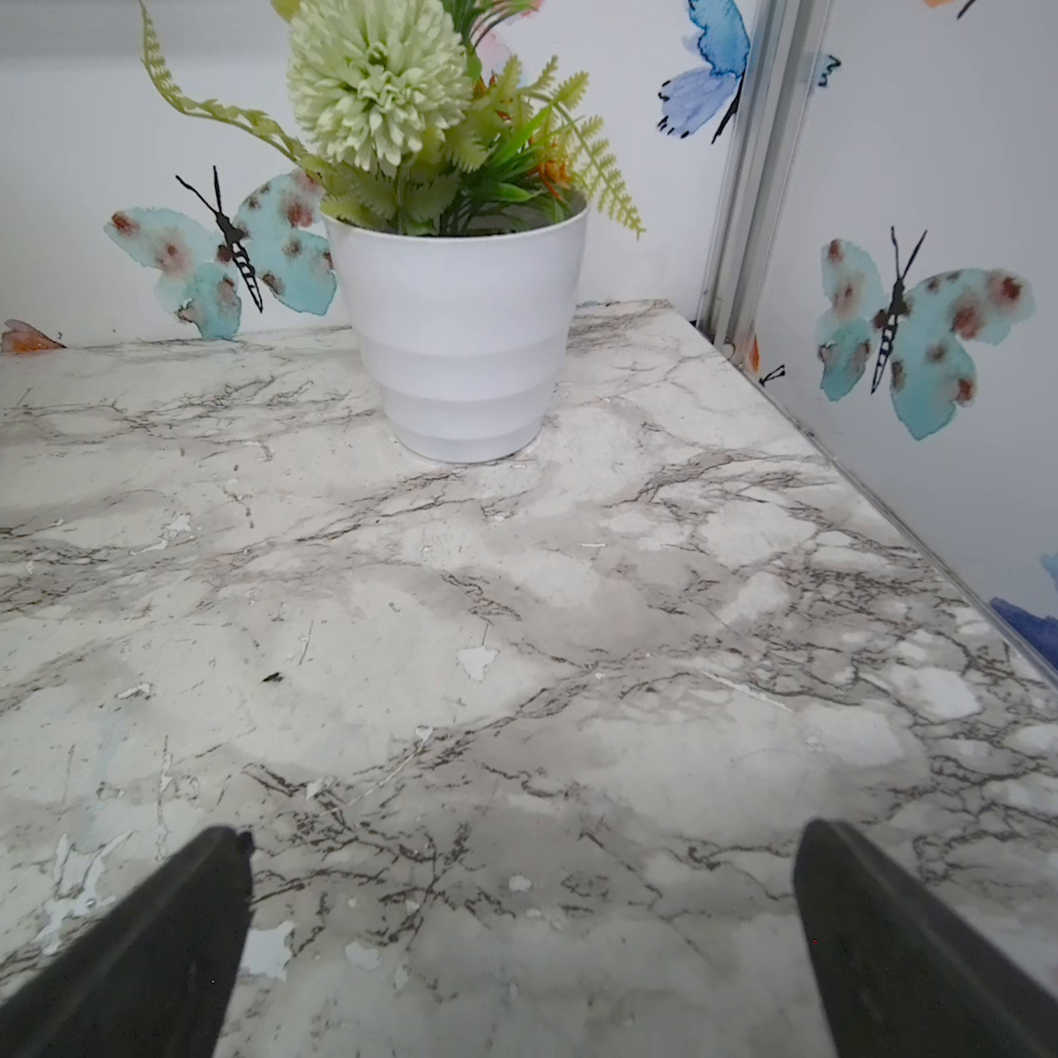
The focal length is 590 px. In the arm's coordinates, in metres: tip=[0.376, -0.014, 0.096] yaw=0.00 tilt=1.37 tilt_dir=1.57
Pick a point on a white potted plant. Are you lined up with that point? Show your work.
White potted plant: pixel (461, 167)
Where the gripper would land if it went straight down: (505, 1035)
Offset right in the image: about -0.022 m
Offset up in the image: about 0.223 m
Image right, in the arm's axes = (cos(yaw), sin(yaw)) = (cos(0.00), sin(0.00)) = (1.000, 0.000)
Image up, in the arm's axes = (-sin(yaw), cos(yaw)) = (0.000, 1.000)
Move = offset right * image right + offset up * image up = -0.022 * (1.000, 0.000) + 0.223 * (0.000, 1.000) = (-0.022, 0.223) m
Goal = tip + move = (0.376, -0.014) + (-0.022, 0.223) = (0.354, 0.209) m
Distance to move = sqrt((-0.022)^2 + 0.223^2) = 0.224 m
Lined up (within 0.02 m)? 0.224 >= 0.02, so no
